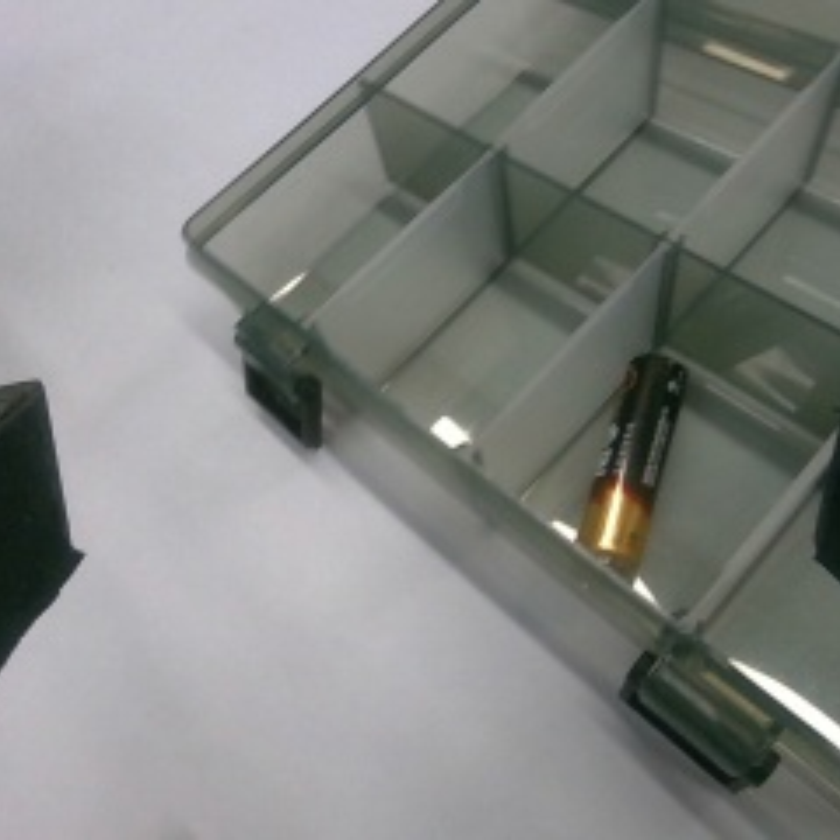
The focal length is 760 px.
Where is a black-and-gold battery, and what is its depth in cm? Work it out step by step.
Pixel: (638, 435)
Edge pixels: (604, 453), (662, 469)
Apparent size = √((662 − 604)² + (469 − 453)²) = 60 px
True size ≈ 1.3 cm
Depth = focal length × true size ÷ apparent size = 760 × 1.3 ÷ 60 = 16.5 cm
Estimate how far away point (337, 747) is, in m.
0.166
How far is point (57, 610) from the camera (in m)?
0.195
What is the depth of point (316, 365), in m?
0.169
